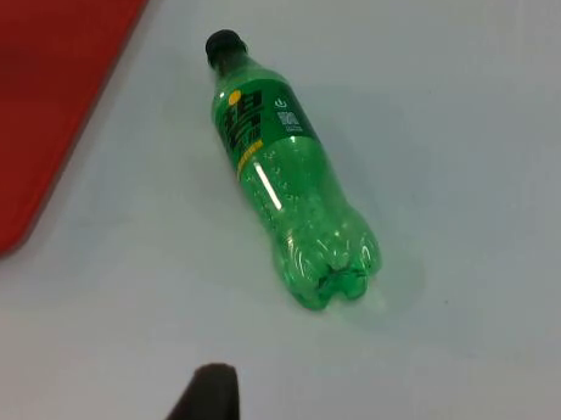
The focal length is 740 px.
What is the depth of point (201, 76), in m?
0.600
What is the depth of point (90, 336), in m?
0.445
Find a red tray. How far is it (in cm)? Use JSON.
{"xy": [38, 1], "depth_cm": 66.4}
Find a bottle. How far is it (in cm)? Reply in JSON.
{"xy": [325, 246], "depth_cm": 43.8}
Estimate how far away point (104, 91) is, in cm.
59.0
